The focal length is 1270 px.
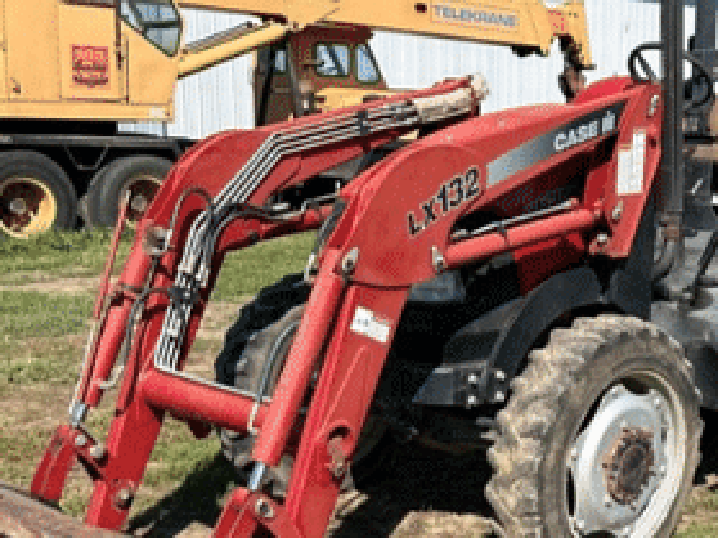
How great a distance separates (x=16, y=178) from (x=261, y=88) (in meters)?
3.07

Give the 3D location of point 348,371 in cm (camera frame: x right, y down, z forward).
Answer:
(-2, 26, 326)

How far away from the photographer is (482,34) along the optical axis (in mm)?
12209

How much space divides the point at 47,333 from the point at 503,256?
4.67 metres

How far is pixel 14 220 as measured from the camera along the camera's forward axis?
39.2ft

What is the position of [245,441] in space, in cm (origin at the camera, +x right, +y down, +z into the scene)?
(-37, 57, 424)

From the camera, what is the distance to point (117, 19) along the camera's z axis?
1194 cm

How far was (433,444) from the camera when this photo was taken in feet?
13.6

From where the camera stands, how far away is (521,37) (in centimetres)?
1243

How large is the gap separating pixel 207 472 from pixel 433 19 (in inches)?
298

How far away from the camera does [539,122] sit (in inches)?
149

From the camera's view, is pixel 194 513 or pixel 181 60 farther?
pixel 181 60

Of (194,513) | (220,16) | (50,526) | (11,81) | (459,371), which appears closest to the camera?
(50,526)

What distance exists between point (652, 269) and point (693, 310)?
23 centimetres

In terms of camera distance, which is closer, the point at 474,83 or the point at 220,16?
the point at 474,83

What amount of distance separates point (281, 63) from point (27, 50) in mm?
3032

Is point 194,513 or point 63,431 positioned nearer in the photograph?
point 63,431

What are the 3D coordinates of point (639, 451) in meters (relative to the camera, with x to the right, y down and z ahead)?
(0.87, 0.57, 3.83)

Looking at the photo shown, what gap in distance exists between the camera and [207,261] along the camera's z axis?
3747mm

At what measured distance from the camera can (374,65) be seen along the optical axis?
13.9 m

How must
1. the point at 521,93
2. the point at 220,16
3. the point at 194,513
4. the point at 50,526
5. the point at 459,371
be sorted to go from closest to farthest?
the point at 50,526 < the point at 459,371 < the point at 194,513 < the point at 220,16 < the point at 521,93

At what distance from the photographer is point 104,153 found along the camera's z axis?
12310 mm

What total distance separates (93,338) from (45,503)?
483 millimetres
